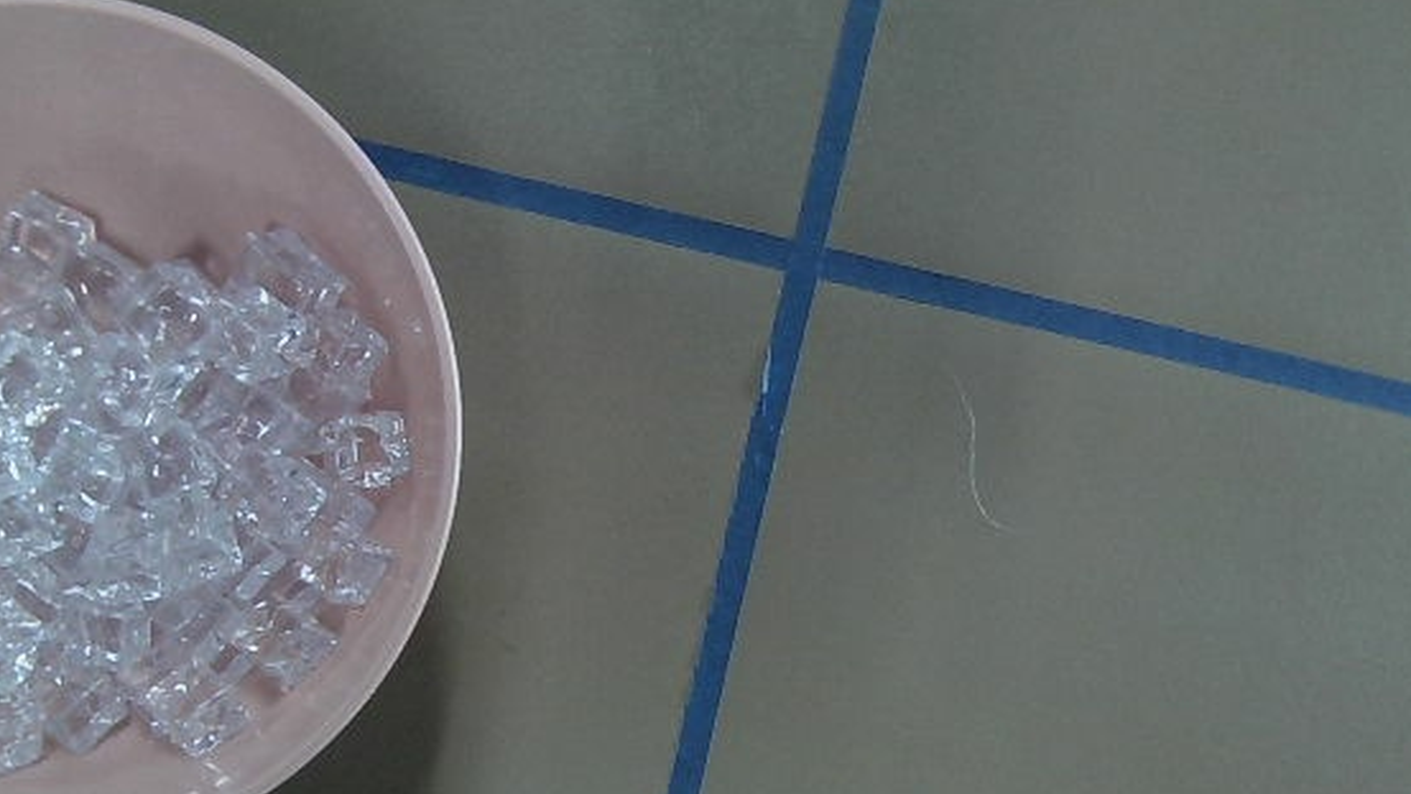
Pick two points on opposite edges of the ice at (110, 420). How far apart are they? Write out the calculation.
Real size ≈ 13.8 cm
Endpoints: (110, 248), (110, 734)
Size in the image = 734 − 248 = 486 px
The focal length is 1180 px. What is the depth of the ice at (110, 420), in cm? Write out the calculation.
Depth = focal length × real size / size in the image = 1180 × 13.8 / 486 = 33.5 cm
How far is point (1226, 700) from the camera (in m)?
0.37
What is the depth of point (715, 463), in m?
0.37
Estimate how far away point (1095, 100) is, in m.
0.37
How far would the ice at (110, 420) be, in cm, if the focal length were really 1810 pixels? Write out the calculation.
Depth = focal length × real size / size in the image = 1810 × 13.8 / 486 = 51.4 cm
